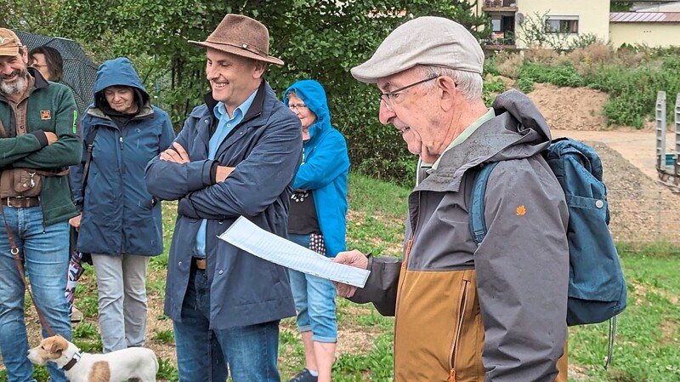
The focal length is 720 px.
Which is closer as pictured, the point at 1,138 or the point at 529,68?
the point at 1,138

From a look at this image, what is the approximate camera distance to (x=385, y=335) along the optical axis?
6.07 meters

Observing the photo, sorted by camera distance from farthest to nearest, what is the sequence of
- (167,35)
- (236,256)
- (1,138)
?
1. (167,35)
2. (1,138)
3. (236,256)

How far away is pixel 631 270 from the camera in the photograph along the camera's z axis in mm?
11031

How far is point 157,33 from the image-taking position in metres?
11.4

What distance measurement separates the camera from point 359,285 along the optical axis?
2418 mm

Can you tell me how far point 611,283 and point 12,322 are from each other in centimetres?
363

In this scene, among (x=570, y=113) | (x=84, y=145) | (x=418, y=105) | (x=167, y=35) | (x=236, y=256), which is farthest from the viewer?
(x=570, y=113)

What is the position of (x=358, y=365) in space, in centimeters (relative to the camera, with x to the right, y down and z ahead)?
(13, 127, 530)

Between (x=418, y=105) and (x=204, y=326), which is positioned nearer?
(x=418, y=105)

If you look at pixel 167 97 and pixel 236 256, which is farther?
pixel 167 97

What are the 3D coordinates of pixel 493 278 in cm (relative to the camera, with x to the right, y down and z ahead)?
(37, 21, 175)

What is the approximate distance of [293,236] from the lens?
4.81 m

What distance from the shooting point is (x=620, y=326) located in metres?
7.55

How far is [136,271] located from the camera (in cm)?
516

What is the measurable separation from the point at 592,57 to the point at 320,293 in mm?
38294

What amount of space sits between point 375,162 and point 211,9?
6.81m

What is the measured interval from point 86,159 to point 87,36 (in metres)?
8.64

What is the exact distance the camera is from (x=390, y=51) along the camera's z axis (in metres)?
2.08

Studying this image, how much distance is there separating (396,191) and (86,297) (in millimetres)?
9276

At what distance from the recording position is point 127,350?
14.7ft

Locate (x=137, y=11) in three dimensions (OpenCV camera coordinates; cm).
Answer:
(-312, -276, 1116)

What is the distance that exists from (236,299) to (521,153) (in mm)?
1687
